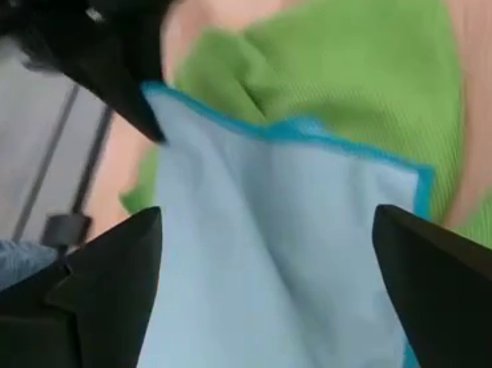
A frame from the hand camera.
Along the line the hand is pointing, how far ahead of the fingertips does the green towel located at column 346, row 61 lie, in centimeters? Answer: The approach depth from the fingertips to the green towel located at column 346, row 61 is about 14.4 cm.
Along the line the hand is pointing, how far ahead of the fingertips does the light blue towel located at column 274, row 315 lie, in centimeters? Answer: The approach depth from the fingertips to the light blue towel located at column 274, row 315 is about 5.9 cm.
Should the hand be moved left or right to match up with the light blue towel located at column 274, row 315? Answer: Aligning the TCP with the light blue towel located at column 274, row 315 requires a shift to the right.
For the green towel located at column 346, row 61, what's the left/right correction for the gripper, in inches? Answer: The lateral offset of the green towel located at column 346, row 61 from the gripper fingertips is 2.2 in right.
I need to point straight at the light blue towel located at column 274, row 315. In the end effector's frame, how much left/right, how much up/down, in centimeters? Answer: Aligning the claw with the light blue towel located at column 274, row 315 in the tool frame takes 1.1 cm right and 8.2 cm down.
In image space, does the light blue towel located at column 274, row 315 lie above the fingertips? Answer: No.
